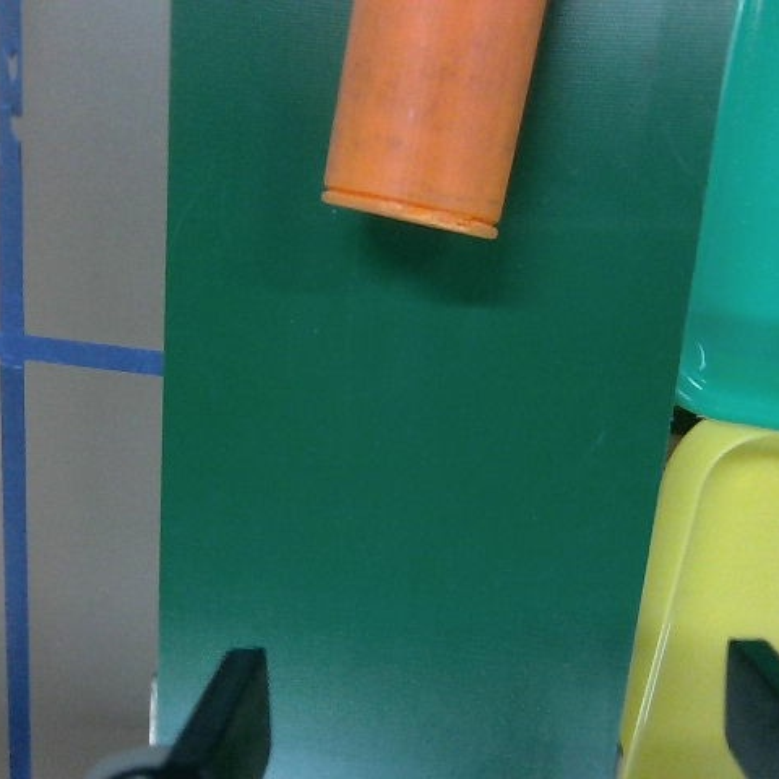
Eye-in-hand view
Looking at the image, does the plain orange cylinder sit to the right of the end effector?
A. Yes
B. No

B

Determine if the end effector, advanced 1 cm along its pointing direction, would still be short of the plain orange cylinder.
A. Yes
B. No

A

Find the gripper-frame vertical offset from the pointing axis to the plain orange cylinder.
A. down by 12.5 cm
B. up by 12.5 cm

B

